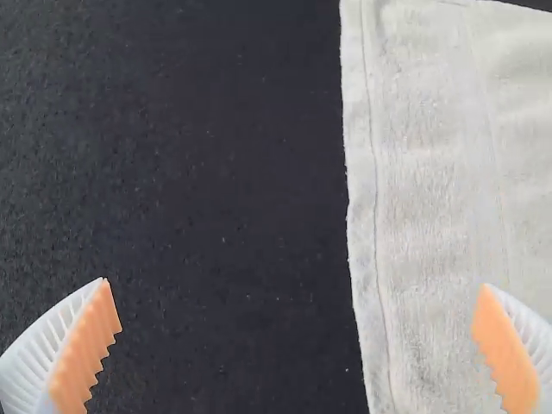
The surface at <211, 207> appears at a camera distance of 22.9 centimetres.
The surface at <388, 316> is at a depth of 21.7 centimetres.
The distance between the camera and the surface at <496, 263> comes out to 22.6 centimetres.
Looking through the camera, the surface at <56, 175> is about 23.0 centimetres away.
The depth of the surface at <32, 232> is 22.0 centimetres.
In camera coordinates, the surface at <416, 215> has a depth of 23.2 centimetres.
